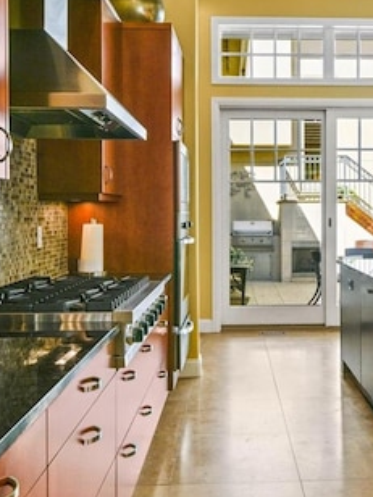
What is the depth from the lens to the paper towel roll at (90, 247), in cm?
358.6
